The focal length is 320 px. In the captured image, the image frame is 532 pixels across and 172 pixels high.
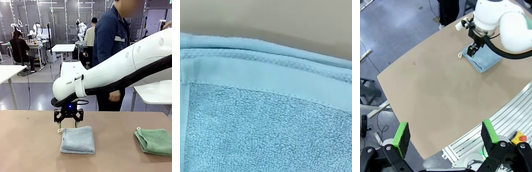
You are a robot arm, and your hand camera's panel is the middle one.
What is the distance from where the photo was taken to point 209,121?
0.202 metres

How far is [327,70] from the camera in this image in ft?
0.647

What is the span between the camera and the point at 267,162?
0.214 meters

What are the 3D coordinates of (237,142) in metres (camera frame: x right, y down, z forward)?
(-0.019, 0.038, 0.208)

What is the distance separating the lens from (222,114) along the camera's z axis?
20.1cm

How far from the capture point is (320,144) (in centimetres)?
21.2

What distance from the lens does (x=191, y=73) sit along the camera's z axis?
189mm

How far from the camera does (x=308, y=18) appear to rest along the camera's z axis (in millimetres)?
207

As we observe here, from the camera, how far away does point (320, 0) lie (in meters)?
0.204

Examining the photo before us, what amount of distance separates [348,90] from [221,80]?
81mm

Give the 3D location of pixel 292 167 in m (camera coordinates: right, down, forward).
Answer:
(0.020, 0.056, 0.216)

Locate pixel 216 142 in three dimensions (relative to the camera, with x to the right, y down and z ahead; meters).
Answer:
(-0.033, 0.038, 0.207)

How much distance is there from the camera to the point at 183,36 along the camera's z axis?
189 mm

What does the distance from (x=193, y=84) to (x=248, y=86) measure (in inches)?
1.34

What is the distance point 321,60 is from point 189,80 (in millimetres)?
84

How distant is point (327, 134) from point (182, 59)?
107 millimetres
